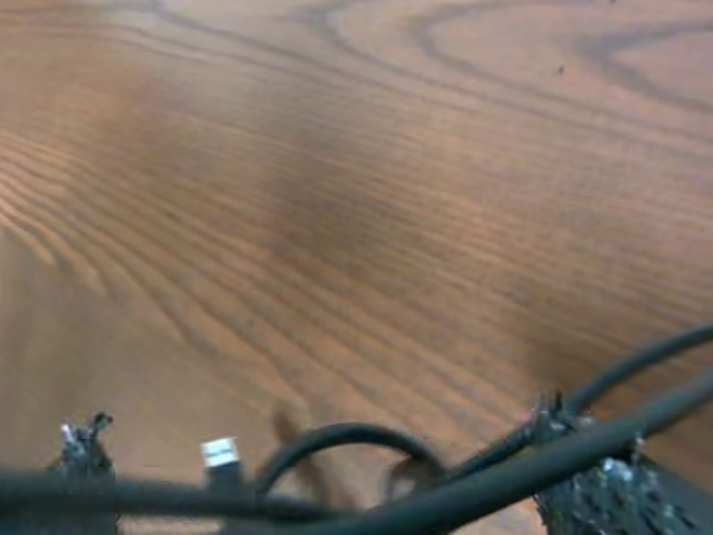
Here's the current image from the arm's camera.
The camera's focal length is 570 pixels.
Operator: How far does the small silver-tipped plug at x=219, y=457 sit to either side of the jaws? A rough figure will do. Don't use digits.
Robot: left four centimetres
